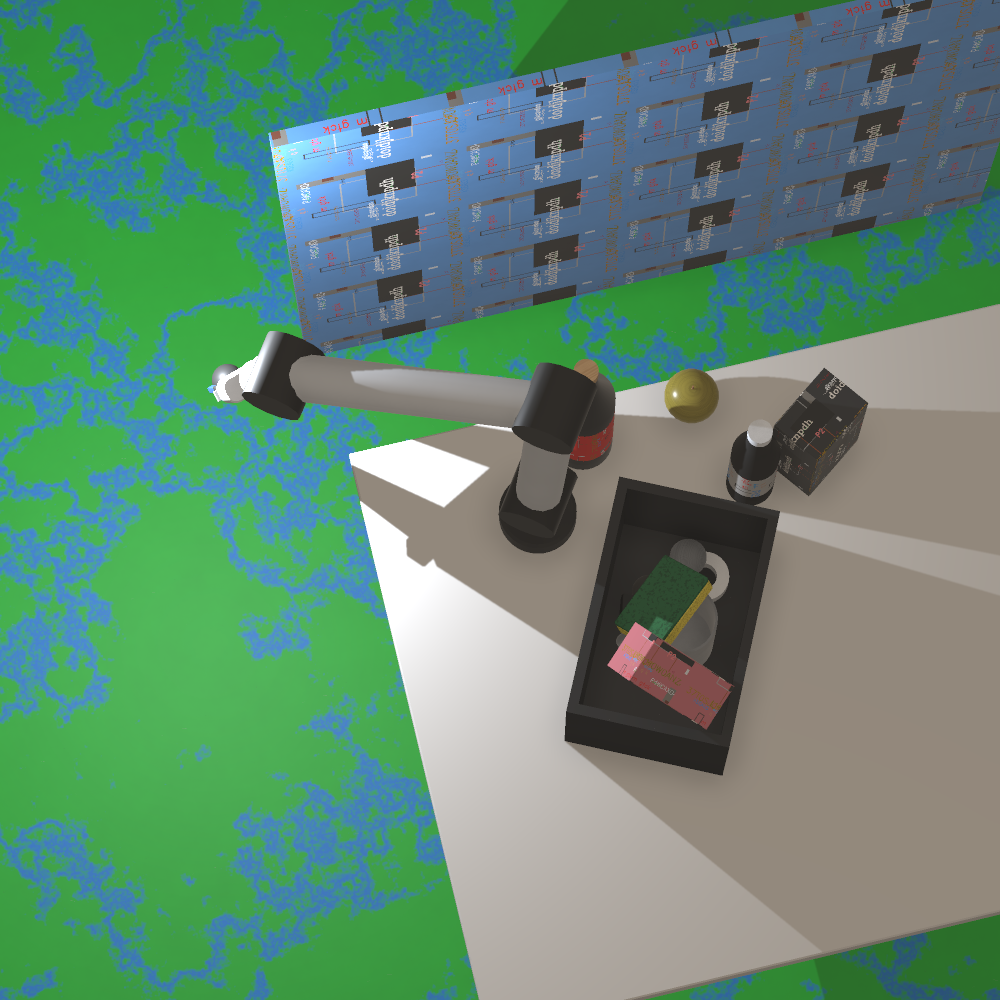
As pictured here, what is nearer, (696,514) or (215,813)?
(696,514)

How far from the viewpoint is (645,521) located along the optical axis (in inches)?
201.05

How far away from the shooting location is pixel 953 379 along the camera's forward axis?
5.192 m

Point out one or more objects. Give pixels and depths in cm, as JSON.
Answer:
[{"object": "box", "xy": [670, 676], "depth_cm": 486.2}, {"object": "sponge", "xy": [665, 600], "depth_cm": 495.9}]

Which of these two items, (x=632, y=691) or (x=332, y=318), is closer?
(x=632, y=691)

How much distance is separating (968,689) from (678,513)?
426 mm

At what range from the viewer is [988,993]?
565.7cm

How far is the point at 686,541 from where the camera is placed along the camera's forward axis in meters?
5.072

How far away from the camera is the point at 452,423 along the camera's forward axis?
5876 mm

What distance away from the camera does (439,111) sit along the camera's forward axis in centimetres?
507.8

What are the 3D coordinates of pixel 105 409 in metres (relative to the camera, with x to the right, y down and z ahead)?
(-0.567, -0.130, 5.883)

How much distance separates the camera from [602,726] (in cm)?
494.0

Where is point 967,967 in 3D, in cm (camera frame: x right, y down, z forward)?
(64.7, 64.7, 566.7)

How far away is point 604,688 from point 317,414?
0.956 m

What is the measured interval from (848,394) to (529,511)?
0.416m

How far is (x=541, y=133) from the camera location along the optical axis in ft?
17.192

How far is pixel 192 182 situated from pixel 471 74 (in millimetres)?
440
